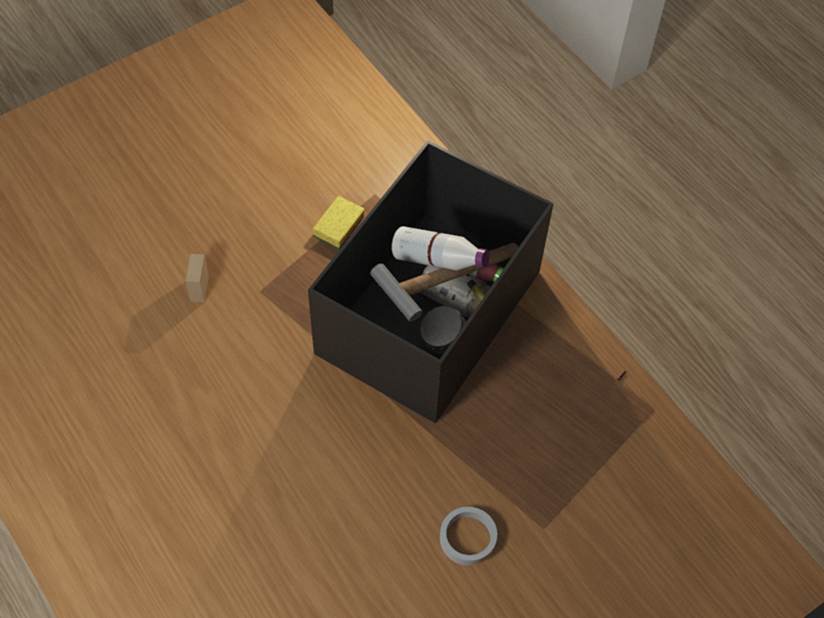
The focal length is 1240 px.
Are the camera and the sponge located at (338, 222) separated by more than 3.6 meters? No
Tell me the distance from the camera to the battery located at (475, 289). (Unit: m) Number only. 2.23
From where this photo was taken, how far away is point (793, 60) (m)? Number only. 3.67
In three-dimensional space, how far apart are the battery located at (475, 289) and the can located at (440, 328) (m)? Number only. 0.10
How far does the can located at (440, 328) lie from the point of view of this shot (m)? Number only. 2.23
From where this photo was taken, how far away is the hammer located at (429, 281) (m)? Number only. 2.12
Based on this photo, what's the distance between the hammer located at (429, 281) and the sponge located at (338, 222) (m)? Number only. 0.33
